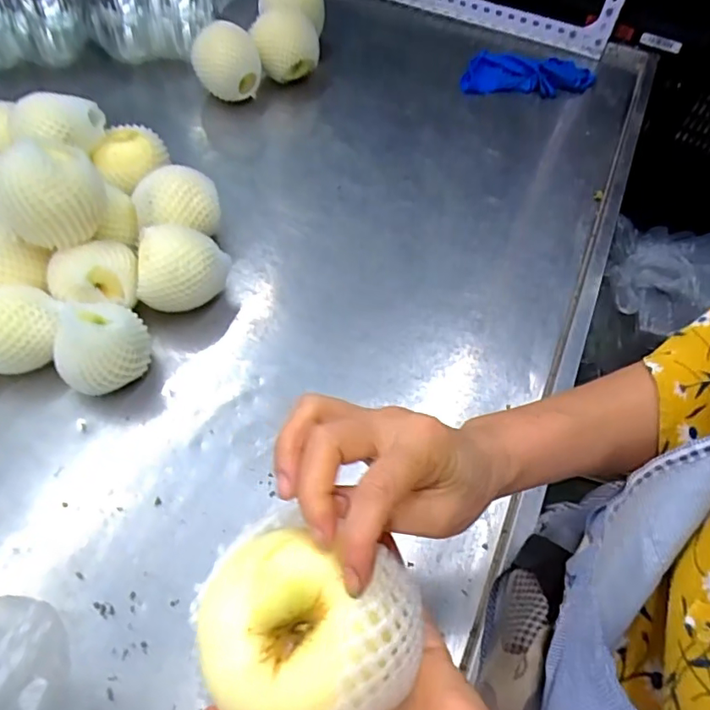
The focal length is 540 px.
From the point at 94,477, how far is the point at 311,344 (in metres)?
0.249

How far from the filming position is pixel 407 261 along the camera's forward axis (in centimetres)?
68.4

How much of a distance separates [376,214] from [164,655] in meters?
0.560

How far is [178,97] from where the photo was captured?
0.904 metres

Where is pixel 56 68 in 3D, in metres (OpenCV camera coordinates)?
(-0.485, -0.465, 0.865)

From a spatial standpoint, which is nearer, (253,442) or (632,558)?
(632,558)

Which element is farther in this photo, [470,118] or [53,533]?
[470,118]

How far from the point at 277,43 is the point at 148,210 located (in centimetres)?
45.1

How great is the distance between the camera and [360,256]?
0.678 meters

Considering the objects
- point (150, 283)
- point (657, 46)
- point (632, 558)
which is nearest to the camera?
point (632, 558)

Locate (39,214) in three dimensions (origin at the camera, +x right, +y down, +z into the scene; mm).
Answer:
(-297, -132, 501)

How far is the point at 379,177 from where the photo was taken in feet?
2.590

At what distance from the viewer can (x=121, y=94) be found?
86.1cm

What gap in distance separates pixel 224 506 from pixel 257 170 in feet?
1.671

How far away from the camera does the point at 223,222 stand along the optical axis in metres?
0.695

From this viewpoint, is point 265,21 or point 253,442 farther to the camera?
point 265,21

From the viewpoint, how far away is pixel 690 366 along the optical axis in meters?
0.335

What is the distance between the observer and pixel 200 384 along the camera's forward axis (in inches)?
21.83

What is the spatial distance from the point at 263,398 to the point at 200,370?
81 millimetres

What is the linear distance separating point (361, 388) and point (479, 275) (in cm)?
23.3

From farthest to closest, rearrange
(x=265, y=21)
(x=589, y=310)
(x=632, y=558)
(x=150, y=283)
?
(x=265, y=21)
(x=589, y=310)
(x=150, y=283)
(x=632, y=558)

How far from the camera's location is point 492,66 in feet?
3.061

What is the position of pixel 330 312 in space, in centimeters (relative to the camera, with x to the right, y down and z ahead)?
(-2.9, -4.9, 62.0)
